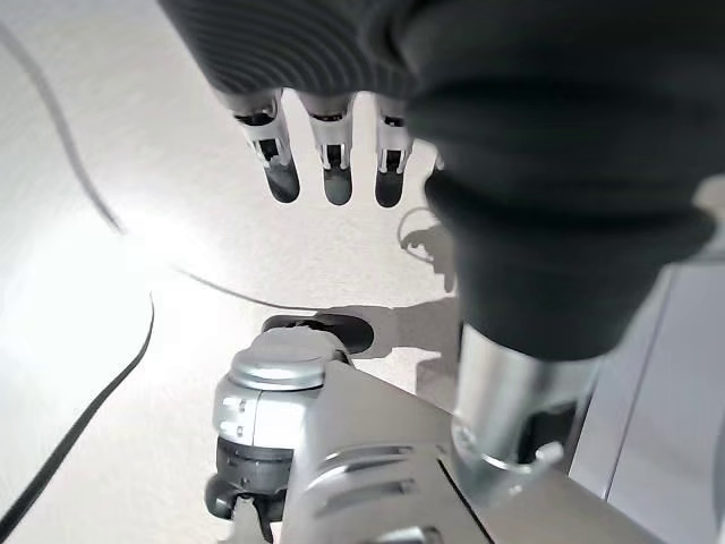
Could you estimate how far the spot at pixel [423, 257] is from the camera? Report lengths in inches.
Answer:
I'd say 27.2 inches.
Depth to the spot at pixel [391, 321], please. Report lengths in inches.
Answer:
Approximately 26.4 inches.
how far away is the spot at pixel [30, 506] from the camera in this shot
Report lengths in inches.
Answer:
About 21.3 inches.
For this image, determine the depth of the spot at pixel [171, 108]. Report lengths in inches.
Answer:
Its depth is about 23.7 inches.
